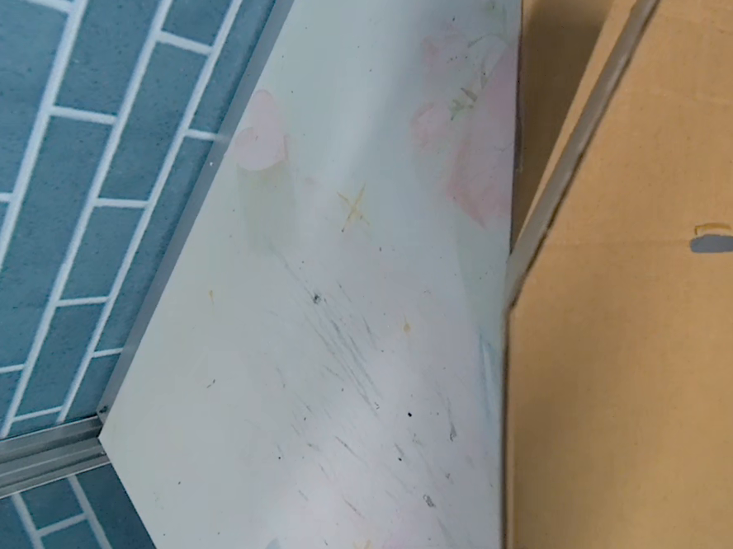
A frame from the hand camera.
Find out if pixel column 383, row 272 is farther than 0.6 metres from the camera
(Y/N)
N

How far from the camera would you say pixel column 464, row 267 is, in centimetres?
Approximately 29.2 centimetres

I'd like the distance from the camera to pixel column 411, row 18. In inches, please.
Approximately 12.0 inches

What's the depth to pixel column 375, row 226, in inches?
Approximately 13.1 inches

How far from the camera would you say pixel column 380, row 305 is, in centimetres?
Approximately 33.3 centimetres

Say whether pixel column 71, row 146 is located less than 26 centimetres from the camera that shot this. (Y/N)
N

